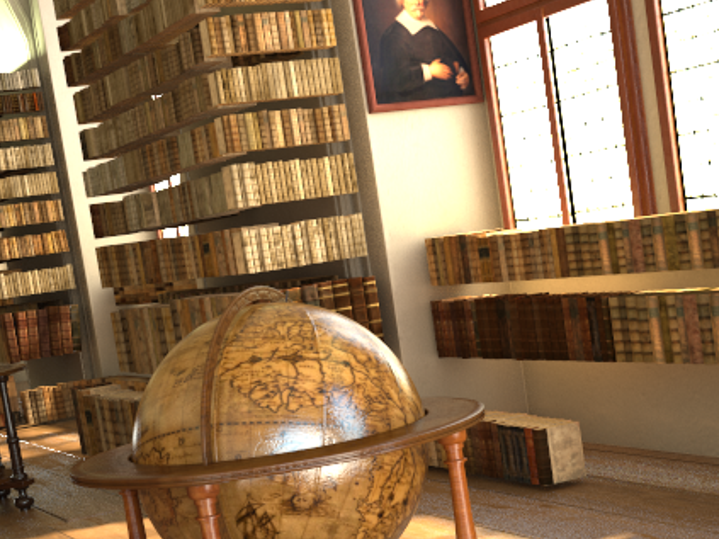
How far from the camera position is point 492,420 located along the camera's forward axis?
878 centimetres

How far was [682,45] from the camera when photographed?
27.3 ft

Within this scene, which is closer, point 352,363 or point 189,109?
point 352,363

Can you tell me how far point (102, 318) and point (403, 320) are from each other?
7871 mm

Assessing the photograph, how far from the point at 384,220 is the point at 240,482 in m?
5.92

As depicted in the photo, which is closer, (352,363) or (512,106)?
(352,363)

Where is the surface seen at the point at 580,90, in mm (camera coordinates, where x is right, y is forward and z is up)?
(1360, 9315, 1093)

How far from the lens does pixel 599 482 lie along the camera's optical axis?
27.3 feet

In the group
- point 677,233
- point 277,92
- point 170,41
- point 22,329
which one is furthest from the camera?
point 22,329

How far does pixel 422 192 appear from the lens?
10.2 metres

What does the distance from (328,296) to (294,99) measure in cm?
173

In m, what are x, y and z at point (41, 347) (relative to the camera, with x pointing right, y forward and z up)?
(-3.49, 17.01, -0.88)

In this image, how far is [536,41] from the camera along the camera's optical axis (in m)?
9.70

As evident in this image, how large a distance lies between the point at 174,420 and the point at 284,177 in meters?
5.54

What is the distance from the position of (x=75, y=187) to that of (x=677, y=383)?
995cm

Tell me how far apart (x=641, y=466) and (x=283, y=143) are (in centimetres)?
311

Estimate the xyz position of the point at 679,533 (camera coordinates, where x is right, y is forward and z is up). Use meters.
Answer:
(1.47, 6.76, -1.21)

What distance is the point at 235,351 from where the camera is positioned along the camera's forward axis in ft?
14.4

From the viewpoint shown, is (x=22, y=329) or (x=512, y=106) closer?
(x=512, y=106)

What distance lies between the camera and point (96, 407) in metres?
12.4

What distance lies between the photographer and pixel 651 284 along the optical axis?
892 centimetres

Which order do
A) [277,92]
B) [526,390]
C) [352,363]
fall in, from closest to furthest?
[352,363]
[277,92]
[526,390]

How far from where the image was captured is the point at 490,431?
8.78 meters
